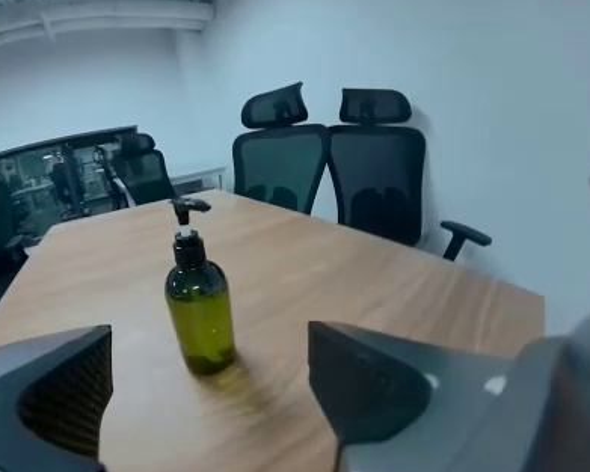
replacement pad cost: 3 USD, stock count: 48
[request] What's the range from the camera to the surface at (249, 201)? Measure in centimeters.
[reply] 79
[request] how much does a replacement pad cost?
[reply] A replacement pad costs 3 USD.
[request] As seen in the photo, which lies farther from the camera: the surface at (334, 95) or the surface at (273, 239)?
[reply] surface at (334, 95)
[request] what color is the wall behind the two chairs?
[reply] pale bluish white
[request] Give an estimate of the distance between the surface at (377, 314) and the bottle at (199, 309). Measure in centimeters.
[reply] 22
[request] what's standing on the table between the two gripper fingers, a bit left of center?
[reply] a pump bottle
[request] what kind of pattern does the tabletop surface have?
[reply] It has a light brown wood grain pattern.
[request] Please identify which of the bottle at (199, 309) and the surface at (377, 314) is nearest the camera.
[reply] bottle at (199, 309)
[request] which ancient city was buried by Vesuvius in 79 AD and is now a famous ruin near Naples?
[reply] Pompeii
